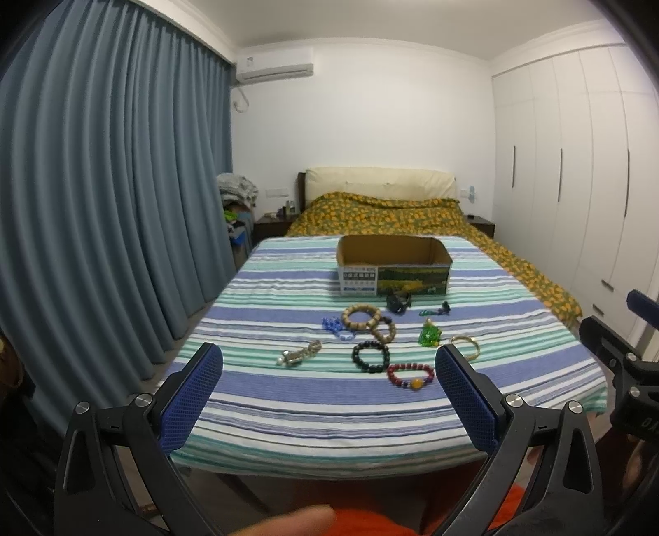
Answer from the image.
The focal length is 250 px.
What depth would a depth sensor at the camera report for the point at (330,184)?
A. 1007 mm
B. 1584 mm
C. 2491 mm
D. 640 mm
C.
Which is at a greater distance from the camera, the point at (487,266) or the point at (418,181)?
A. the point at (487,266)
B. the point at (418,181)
B.
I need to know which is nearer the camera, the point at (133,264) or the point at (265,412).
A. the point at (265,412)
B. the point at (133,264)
A.
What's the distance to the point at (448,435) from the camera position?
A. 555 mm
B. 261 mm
B.
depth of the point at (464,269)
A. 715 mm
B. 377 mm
A.
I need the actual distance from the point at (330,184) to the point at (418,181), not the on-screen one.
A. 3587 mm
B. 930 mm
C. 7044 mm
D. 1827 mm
B.
